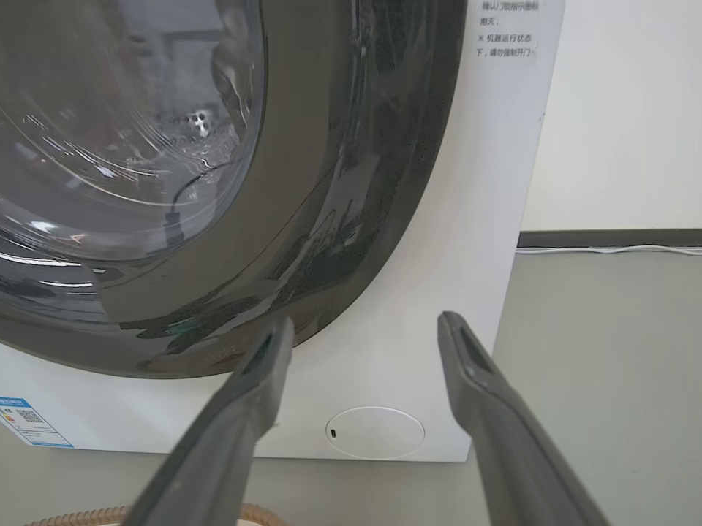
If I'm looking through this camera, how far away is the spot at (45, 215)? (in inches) 10.8
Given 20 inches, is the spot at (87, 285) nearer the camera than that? yes
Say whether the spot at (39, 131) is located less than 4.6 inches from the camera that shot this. no
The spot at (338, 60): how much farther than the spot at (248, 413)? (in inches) 3.1
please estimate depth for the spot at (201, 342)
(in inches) 10.8
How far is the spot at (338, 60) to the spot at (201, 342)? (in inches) 8.7
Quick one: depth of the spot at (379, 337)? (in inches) 11.8
